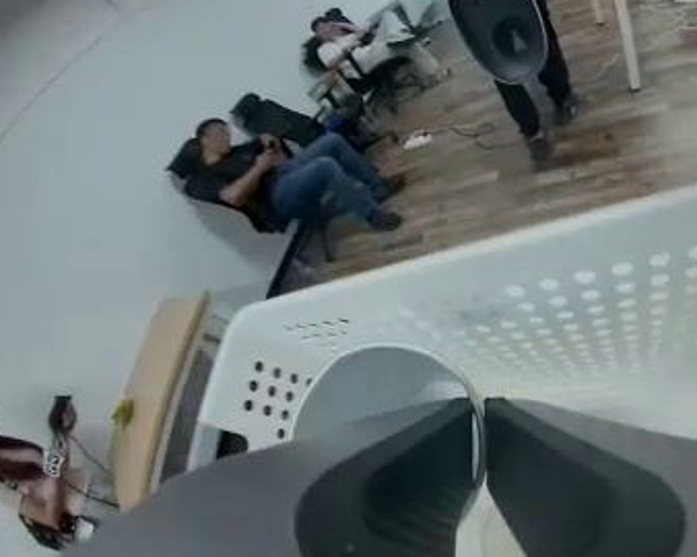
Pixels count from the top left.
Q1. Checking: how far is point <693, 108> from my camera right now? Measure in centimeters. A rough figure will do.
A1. 71 cm.

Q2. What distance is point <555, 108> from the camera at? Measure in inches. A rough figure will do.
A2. 52 in.

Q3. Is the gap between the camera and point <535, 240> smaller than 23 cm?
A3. Yep.

